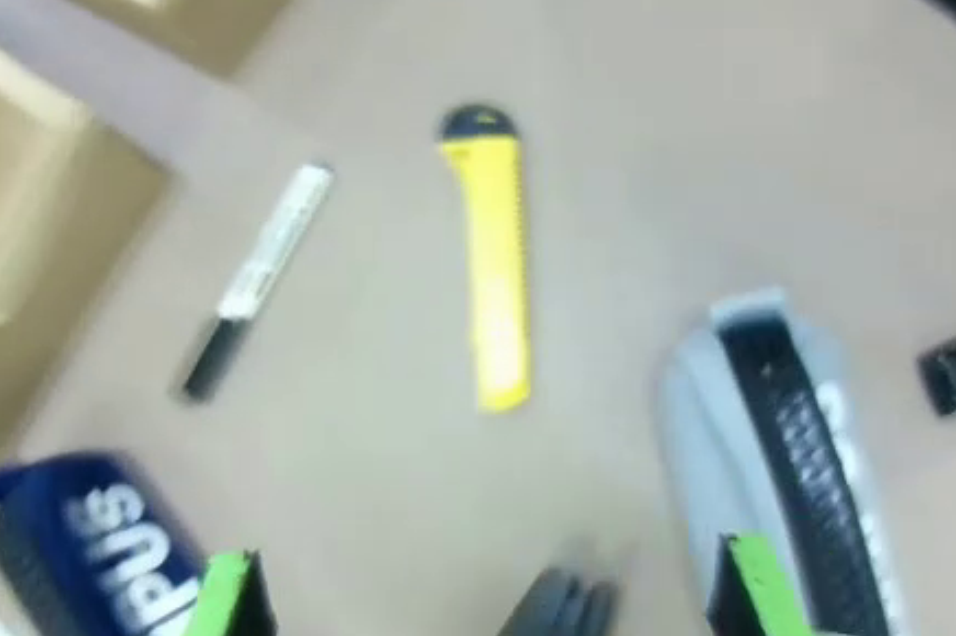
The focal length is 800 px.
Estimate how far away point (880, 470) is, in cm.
33.0
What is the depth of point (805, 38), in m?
0.36
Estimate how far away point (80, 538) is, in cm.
34.3
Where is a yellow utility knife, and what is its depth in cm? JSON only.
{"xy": [479, 137], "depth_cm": 36.7}
